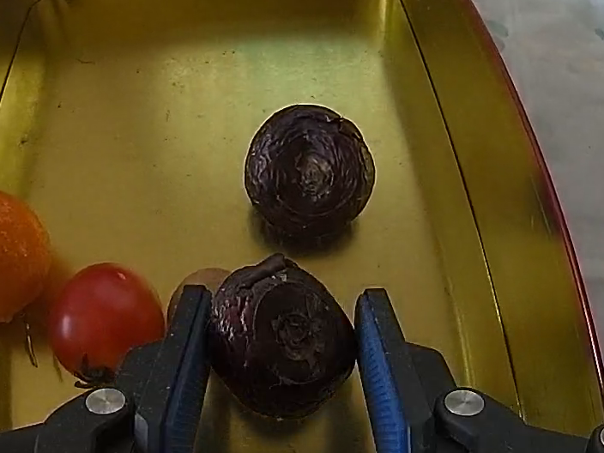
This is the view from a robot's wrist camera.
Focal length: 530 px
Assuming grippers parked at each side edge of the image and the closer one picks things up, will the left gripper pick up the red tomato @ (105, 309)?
yes
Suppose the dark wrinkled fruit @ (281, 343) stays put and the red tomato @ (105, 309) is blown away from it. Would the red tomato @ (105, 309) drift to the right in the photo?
no
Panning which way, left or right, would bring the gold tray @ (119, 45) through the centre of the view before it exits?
left
